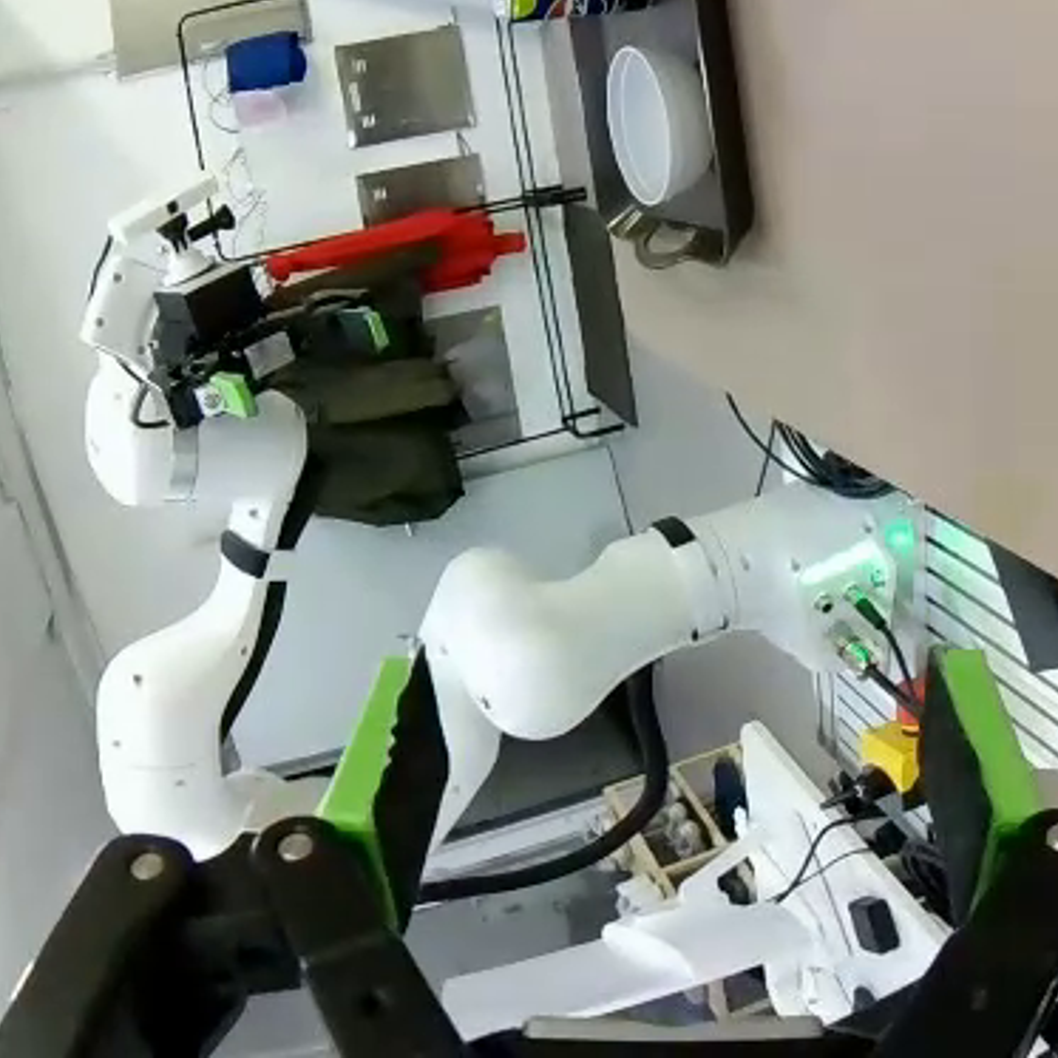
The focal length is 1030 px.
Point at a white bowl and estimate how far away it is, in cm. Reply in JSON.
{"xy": [662, 137], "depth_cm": 69.7}
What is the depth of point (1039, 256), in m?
0.430
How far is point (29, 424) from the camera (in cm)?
416.2
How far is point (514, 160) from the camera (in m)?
4.707
